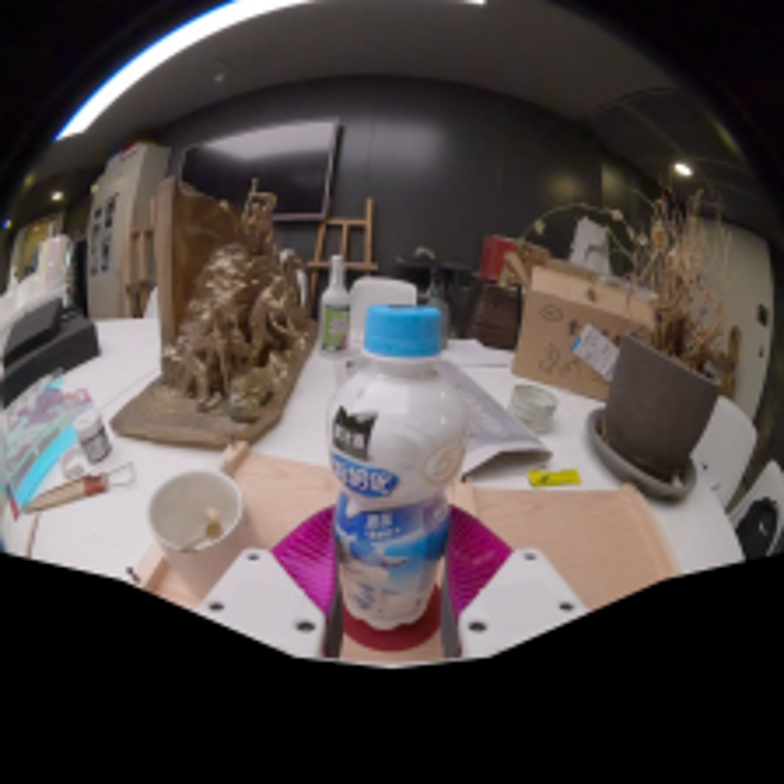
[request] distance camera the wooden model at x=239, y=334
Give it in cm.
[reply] roughly 40.2 centimetres
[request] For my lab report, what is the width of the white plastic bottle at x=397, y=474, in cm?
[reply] roughly 4.5 centimetres
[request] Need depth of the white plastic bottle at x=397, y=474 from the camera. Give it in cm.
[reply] roughly 9.6 centimetres
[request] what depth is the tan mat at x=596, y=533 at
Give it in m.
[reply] roughly 0.272 metres
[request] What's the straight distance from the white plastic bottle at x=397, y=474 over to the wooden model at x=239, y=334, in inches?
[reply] roughly 15.6 inches
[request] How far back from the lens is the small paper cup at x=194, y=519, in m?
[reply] roughly 0.217 metres
